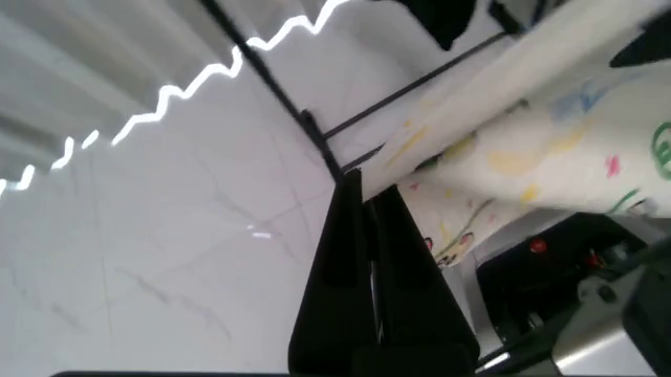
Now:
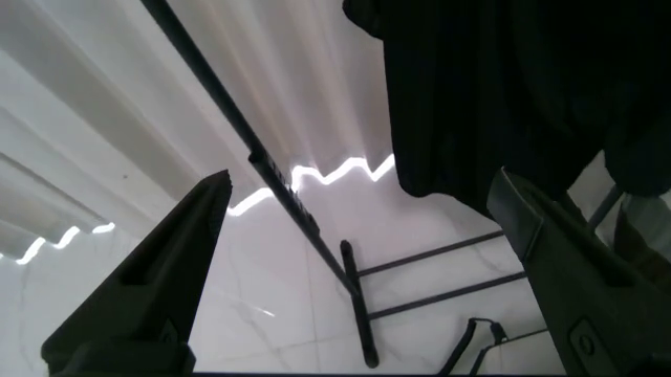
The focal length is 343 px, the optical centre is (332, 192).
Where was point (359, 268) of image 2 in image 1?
[324, 131]
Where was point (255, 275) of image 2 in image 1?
[227, 166]
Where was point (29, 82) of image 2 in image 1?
out of view
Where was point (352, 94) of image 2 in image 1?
out of view
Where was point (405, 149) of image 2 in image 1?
out of view
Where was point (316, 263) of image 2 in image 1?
[282, 138]
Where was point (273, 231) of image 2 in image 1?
[233, 122]
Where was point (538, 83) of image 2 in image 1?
out of view
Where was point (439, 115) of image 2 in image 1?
out of view
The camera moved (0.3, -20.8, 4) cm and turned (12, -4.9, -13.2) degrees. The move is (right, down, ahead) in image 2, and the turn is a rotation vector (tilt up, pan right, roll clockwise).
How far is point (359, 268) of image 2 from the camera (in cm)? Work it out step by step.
In image 1: (324, 131)
Lens distortion: small
With the camera's turn undone = (324, 131) rotated by (-12, 4.9, 13.2) degrees = (359, 206)
Disparity in y = 206 - 268 = -62 px
Pixels from centre = 206 - 192 = 14 px
Depth = (focal length × move down - pixels from centre × move ahead) / disparity = (343 × (-20.8) - 14 × 4) / (-62) = (-7134.4 - 56) / (-62) = -7190.4 / (-62) = 116.0 cm
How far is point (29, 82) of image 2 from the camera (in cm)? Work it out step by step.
In image 1: out of view, so can't triangulate
Depth ≈ 83.8 cm
